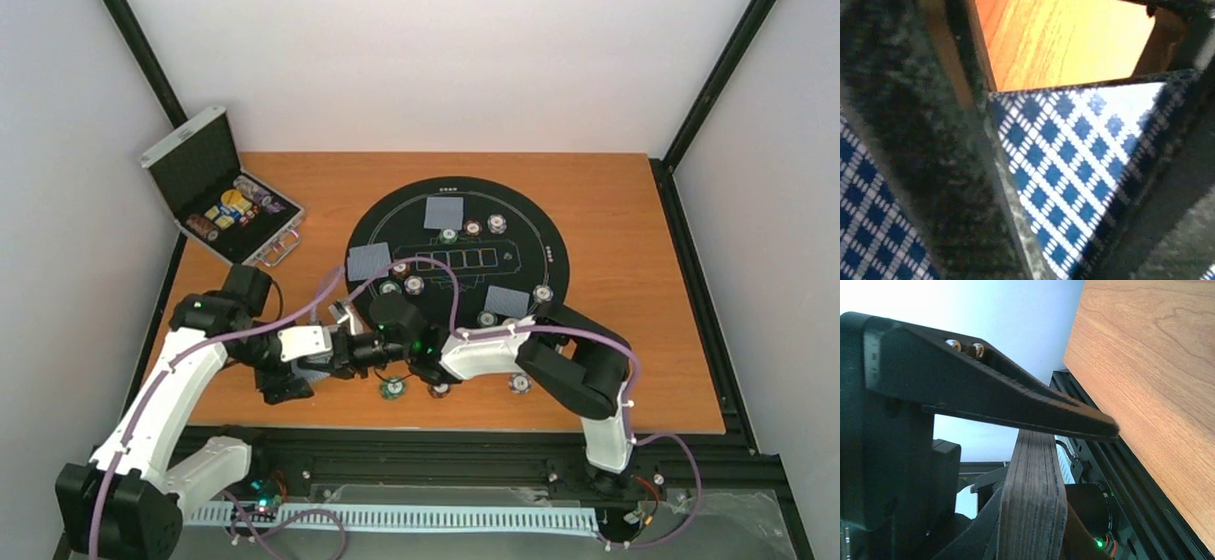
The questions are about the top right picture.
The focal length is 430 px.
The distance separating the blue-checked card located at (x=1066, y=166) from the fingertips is 0.045m.
